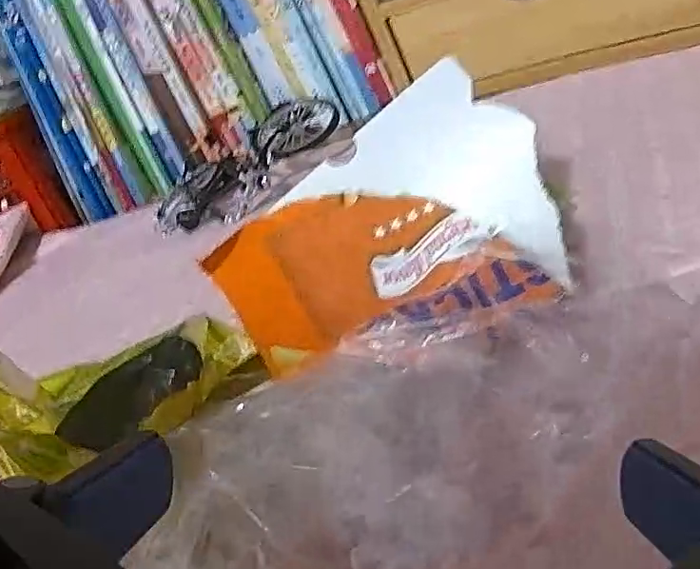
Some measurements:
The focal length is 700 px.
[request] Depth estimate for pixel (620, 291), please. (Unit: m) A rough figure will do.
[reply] Somewhere near 0.25 m.
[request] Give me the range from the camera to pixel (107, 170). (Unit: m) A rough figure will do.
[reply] Estimated at 0.67 m.
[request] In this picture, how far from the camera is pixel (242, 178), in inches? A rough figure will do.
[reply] 21 in from the camera.
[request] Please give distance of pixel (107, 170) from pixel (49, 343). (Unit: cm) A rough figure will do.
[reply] roughly 26 cm
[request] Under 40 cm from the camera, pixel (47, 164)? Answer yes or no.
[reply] No
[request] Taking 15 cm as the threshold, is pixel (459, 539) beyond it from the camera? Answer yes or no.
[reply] Yes
